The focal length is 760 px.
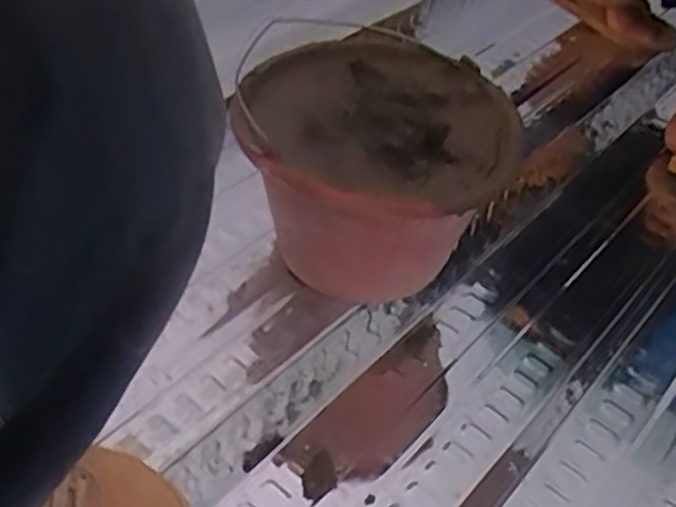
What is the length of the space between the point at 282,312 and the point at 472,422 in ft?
0.629

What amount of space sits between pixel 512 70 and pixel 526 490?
73.5cm

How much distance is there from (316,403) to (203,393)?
0.340ft

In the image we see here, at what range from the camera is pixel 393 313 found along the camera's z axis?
0.733 m

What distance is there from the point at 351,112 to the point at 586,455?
1.130ft

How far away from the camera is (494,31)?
3.785 ft

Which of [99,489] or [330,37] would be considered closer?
[99,489]

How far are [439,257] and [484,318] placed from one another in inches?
5.52

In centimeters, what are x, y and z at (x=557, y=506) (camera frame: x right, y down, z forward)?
(16.2, 18.7, 56.1)

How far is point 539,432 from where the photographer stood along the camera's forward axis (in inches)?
25.59

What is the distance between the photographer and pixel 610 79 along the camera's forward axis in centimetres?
106.5

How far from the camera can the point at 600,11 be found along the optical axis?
3.481ft

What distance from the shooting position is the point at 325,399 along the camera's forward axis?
0.666m

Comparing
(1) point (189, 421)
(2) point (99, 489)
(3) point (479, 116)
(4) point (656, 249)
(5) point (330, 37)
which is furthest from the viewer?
(4) point (656, 249)

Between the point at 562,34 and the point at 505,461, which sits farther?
the point at 562,34

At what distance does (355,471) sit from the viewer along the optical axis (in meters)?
0.621

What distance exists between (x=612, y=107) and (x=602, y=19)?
0.132 metres

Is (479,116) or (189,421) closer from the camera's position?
(189,421)

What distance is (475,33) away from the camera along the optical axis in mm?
1184

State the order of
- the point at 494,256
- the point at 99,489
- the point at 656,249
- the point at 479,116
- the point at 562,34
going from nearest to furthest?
the point at 99,489 → the point at 479,116 → the point at 494,256 → the point at 656,249 → the point at 562,34

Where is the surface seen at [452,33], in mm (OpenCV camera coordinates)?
(185, -356, 1226)

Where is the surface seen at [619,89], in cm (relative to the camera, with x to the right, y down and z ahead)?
(38.5, -22.5, 103.9)

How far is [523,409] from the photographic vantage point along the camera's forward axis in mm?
676
